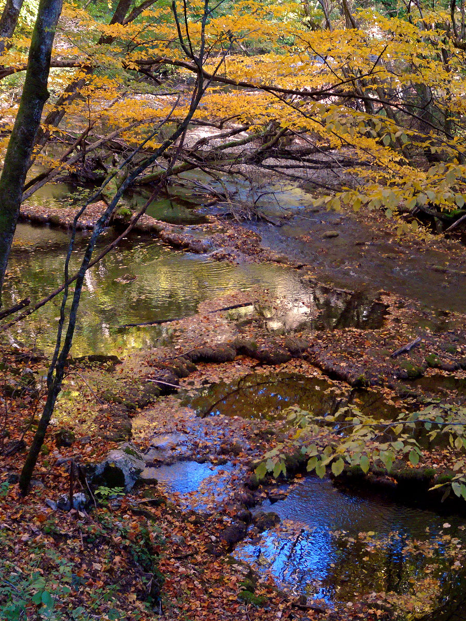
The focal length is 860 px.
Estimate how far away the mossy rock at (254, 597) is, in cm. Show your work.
Edges: (237, 594), (267, 603)
Real span ~ 29.8 cm
Span in the image = sqrt((267 - 237)**2 + (603 - 594)**2) = 31 px
Distance from the camera = focal length * real span / span in the image = 860 * 29.8 / 31 = 826.7 cm
